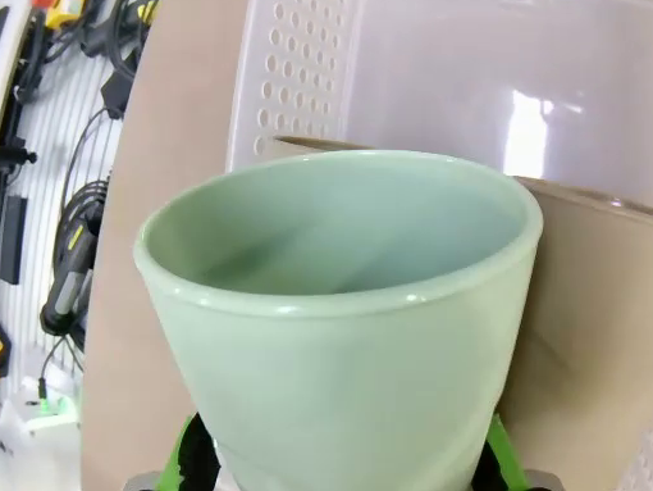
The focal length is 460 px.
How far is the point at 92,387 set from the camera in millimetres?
362

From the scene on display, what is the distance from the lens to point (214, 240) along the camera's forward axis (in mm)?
116

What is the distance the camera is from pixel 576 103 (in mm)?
208

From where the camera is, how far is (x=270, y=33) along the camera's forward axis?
0.185 m

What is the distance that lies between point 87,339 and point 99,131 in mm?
343

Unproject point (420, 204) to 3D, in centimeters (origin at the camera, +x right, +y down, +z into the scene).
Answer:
(2.4, -1.1, 11.7)

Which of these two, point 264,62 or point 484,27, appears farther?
point 484,27

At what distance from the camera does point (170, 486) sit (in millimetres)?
93

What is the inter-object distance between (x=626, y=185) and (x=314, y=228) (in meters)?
0.168

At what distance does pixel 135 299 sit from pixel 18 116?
1.989 ft

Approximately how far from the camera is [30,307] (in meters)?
0.659

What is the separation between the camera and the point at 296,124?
217mm

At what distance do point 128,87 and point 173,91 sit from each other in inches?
10.49

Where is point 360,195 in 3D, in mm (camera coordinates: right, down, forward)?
(9, -13, 123)

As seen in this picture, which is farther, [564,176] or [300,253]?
[564,176]

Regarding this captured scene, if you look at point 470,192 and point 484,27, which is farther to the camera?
point 484,27

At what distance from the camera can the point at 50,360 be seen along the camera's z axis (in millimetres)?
622

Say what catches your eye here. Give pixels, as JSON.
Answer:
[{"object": "tan cup", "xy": [610, 313]}, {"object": "mint cup", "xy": [347, 346]}]
